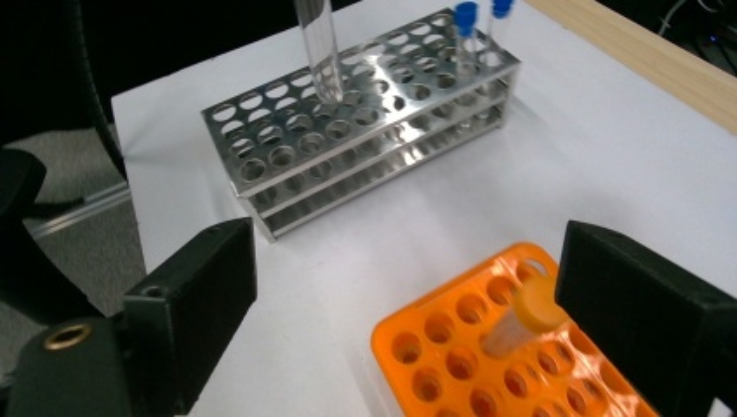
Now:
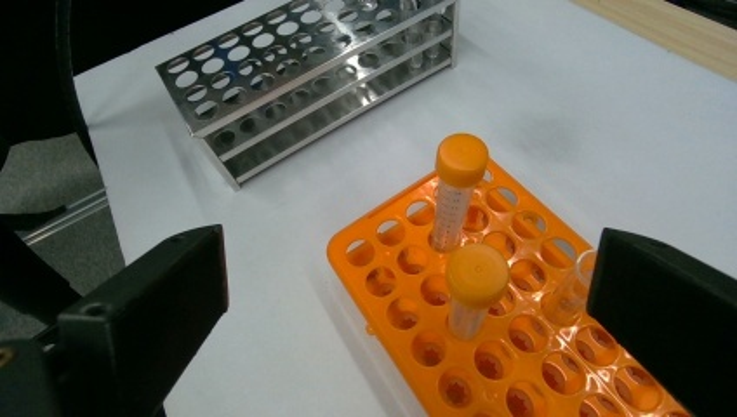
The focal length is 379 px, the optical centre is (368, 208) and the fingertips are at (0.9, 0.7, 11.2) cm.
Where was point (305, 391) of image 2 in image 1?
out of view
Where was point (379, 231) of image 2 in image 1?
[427, 324]
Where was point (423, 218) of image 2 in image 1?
[474, 316]
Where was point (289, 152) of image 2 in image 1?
[329, 207]
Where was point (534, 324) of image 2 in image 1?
out of view
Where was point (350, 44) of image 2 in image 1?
[403, 108]
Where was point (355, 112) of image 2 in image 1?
[399, 170]
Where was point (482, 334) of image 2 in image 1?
out of view
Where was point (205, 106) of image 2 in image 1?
[252, 164]
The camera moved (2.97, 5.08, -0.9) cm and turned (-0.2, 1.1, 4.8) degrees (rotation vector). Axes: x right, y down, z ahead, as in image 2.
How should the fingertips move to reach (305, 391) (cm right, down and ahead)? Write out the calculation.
In image 1: out of view, so can't triangulate
Estimated depth ≈ 23.6 cm
Right of the camera = (x - centre x) * depth / focal length = (305 - 368) * 23.6 / 379 = -3.9 cm
Down from the camera = (y - centre y) * depth / focal length = (391 - 208) * 23.6 / 379 = 11.4 cm
Offset = (right, down, depth) - fingertips = (-3.9, 11.4, 23.6) - (0.9, 0.7, 11.2) = (-4.8, 10.7, 12.4) cm
If I closed now, would that point be between the fingertips? no
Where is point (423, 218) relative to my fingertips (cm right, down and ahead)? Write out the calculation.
In image 1: (474, 316)
Lens distortion: small
Without the rotation = (474, 316) rotated by (0.2, -1.1, -4.8) degrees = (475, 305)
Disparity in y = 305 - 218 = 87 px
Pixels from centre = 305 - 208 = 97 px
Depth = (focal length * move down - pixels from centre * move ahead) / disparity = (379 * 5.08 - 97 * (-0.9)) / 87 = (1925.32 - (-87.3)) / 87 = 2012.62 / 87 = 23.1 cm
Right of the camera = (x - centre x) * depth / focal length = (423 - 368) * 23.1 / 379 = 3.4 cm
Down from the camera = (y - centre y) * depth / focal length = (218 - 208) * 23.1 / 379 = 0.6 cm
Offset = (right, down, depth) - fingertips = (3.4, 0.6, 23.1) - (0.9, 0.7, 11.2) = (2.5, -0.1, 11.9) cm
If I closed now, would that point be between the fingertips? no
